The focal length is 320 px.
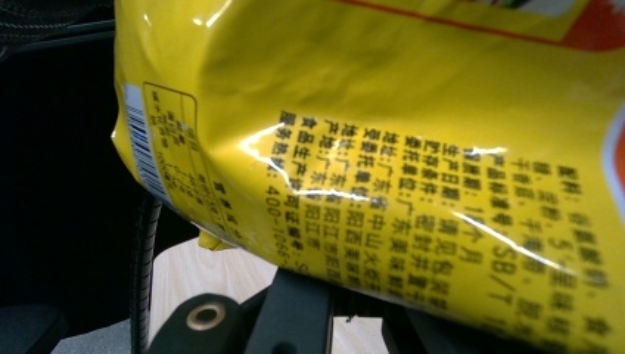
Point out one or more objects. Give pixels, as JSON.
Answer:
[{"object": "yellow snack bag", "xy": [413, 148]}]

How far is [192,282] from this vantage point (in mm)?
325
